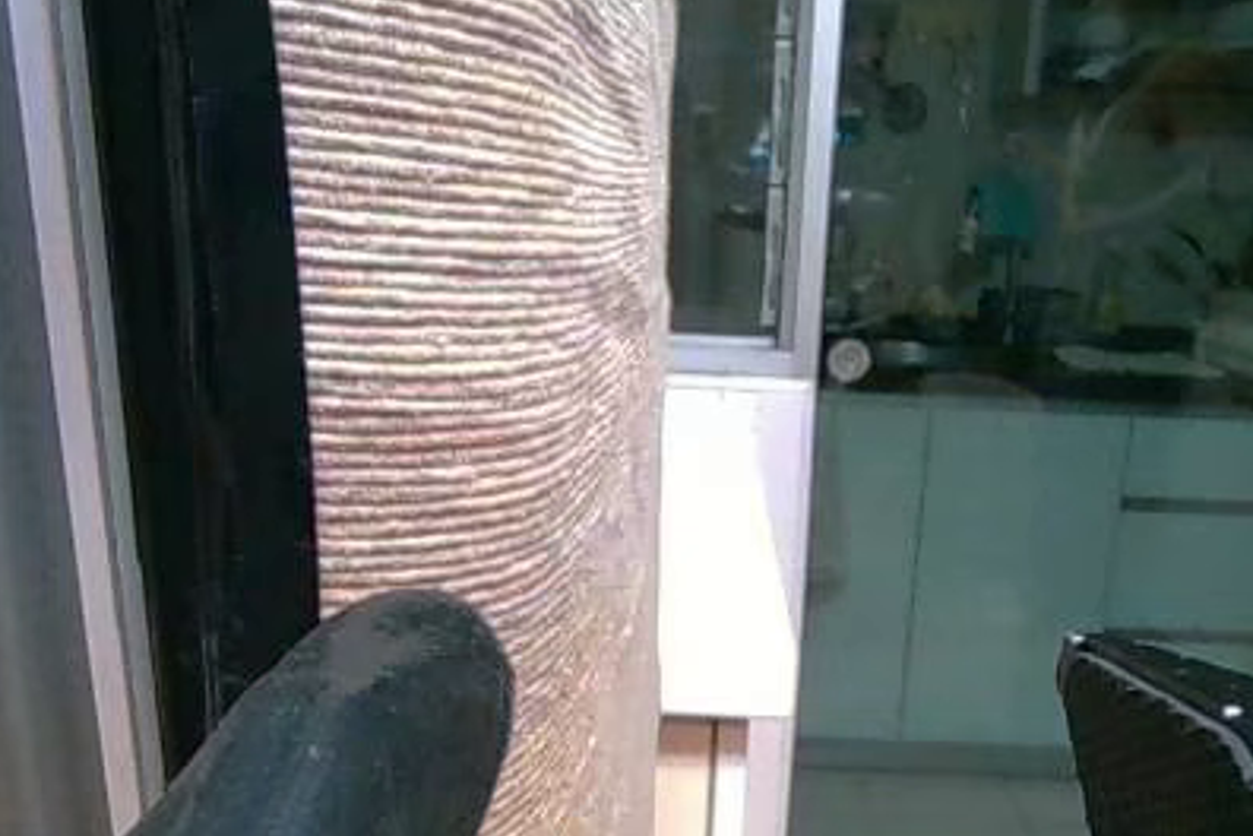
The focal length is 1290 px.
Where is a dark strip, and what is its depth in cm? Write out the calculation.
Location: (188, 254)
Endpoints: (110, 277), (293, 259)
Apparent size = sqrt((293 - 110)^2 + (277 - 259)^2) = 184 px
True size ≈ 1.5 cm
Depth = focal length * true size / apparent size = 1290 * 1.5 / 184 = 10.5 cm
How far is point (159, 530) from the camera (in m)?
0.112
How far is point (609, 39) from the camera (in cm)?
13.1
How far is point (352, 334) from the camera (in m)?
0.106
